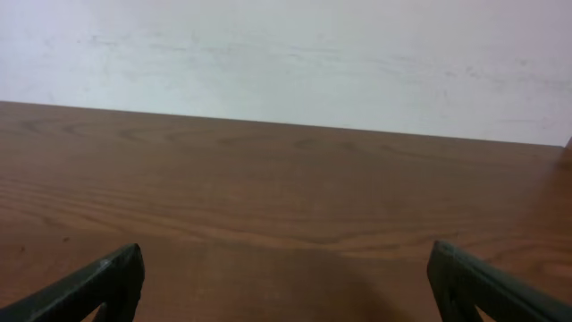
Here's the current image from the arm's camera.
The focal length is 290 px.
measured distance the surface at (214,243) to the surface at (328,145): 11.8 inches
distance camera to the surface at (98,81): 23.9 inches
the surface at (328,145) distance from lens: 21.4 inches
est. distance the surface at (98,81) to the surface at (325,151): 19.6 inches
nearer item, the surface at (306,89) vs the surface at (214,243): the surface at (214,243)
